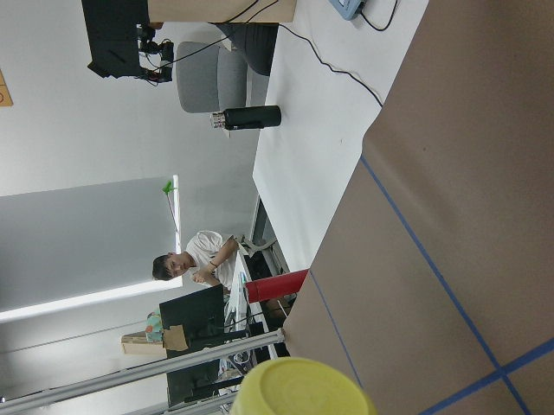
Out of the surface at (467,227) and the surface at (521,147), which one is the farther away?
The surface at (467,227).
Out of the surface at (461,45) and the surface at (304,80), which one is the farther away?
The surface at (304,80).
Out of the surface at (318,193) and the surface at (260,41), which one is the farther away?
The surface at (260,41).
